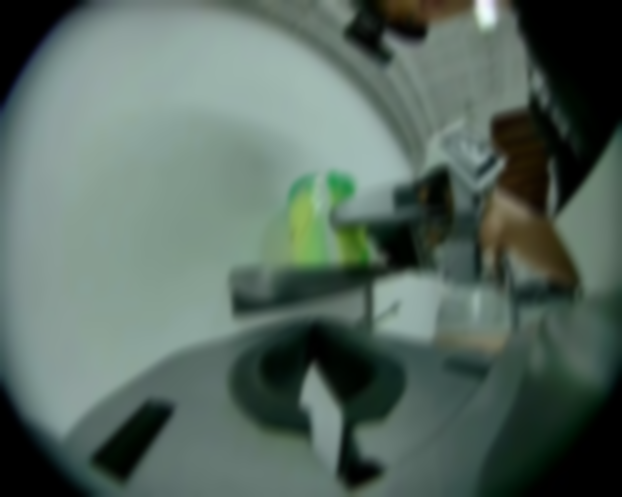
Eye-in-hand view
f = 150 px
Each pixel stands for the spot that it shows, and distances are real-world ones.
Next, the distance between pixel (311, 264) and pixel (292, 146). 9.1 inches
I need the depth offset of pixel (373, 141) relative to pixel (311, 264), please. 18.7 inches
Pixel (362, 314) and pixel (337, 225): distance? 10.2 inches
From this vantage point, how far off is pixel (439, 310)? 68.1 inches
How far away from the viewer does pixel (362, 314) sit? 11.9 inches
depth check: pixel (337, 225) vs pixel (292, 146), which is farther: Pixel (292, 146)
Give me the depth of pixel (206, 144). 5.6 inches
